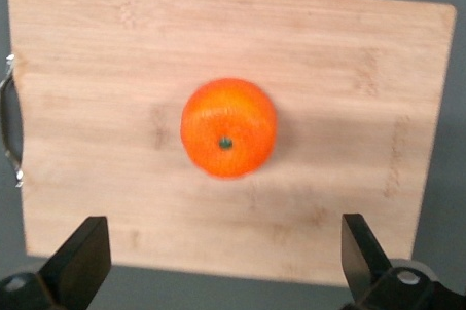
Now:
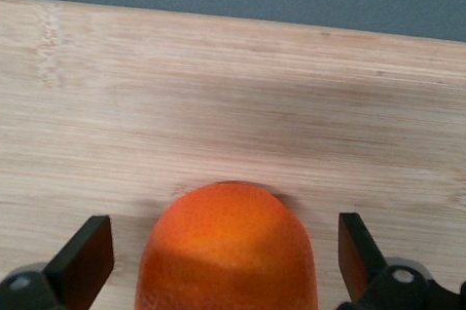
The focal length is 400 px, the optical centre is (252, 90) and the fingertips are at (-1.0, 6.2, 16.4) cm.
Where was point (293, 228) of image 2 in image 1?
[266, 105]
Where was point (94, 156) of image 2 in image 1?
[150, 68]
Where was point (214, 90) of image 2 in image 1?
[219, 27]
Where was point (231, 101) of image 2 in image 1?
[229, 32]
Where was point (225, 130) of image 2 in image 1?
[226, 50]
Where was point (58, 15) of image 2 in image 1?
out of view
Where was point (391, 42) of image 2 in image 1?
out of view
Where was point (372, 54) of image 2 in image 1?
[305, 3]
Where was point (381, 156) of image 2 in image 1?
[313, 62]
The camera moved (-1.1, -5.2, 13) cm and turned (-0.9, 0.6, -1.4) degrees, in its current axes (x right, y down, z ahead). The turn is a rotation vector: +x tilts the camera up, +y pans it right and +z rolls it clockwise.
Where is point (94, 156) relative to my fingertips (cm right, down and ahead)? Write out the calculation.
Match in image 1: (150, 68)
Lens distortion: small
Corrected for the turn = (150, 68) rotated by (0.9, -0.6, 1.4) degrees = (146, 59)
Parallax in y = 59 − 156 = -97 px
Pixels from centre = 59 − 90 = -31 px
Depth = (focal length × move down − pixels from centre × move ahead) / parallax = (400 × (-5.2) − (-31) × 13) / (-97) = (-2080 − (-403)) / (-97) = -1677 / (-97) = 17.3 cm
Right of the camera = (x − centre x) × depth / focal length = (94 − 252) × 17.3 / 400 = -6.8 cm
Down from the camera = (y − centre y) × depth / focal length = (156 − 90) × 17.3 / 400 = 2.9 cm
Offset = (right, down, depth) − fingertips = (-6.8, 2.9, 17.3) − (-1.0, 6.2, 16.4) = (-5.8, -3.3, 0.9) cm
Between the fingers? no
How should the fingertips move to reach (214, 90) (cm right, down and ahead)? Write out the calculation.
Match in image 1: (219, 27)
Lens distortion: small
Corrected for the turn = (219, 27) rotated by (0.9, -0.6, 1.4) degrees = (216, 20)
Parallax in y = 20 − 90 = -70 px
Pixels from centre = 20 − 90 = -70 px
Depth = (focal length × move down − pixels from centre × move ahead) / parallax = (400 × (-5.2) − (-70) × 13) / (-70) = (-2080 − (-910)) / (-70) = -1170 / (-70) = 16.7 cm
Right of the camera = (x − centre x) × depth / focal length = (214 − 252) × 16.7 / 400 = -1.6 cm
Down from the camera = (y − centre y) × depth / focal length = (90 − 90) × 16.7 / 400 = 0.0 cm
Offset = (right, down, depth) − fingertips = (-1.6, 0.0, 16.7) − (-1.0, 6.2, 16.4) = (-0.6, -6.2, 0.3) cm
Between the fingers? no
